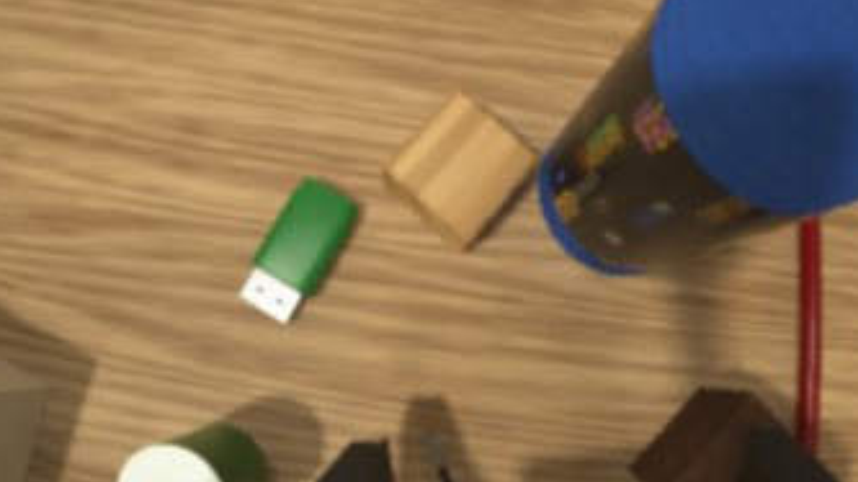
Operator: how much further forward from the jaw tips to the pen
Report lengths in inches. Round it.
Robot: 2 inches
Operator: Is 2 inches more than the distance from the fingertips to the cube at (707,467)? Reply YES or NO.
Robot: YES
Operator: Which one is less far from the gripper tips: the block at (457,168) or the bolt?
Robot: the bolt
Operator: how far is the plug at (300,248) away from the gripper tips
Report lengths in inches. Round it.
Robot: 3 inches
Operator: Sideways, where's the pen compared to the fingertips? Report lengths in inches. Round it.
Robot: 3 inches right
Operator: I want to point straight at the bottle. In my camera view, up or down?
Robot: up
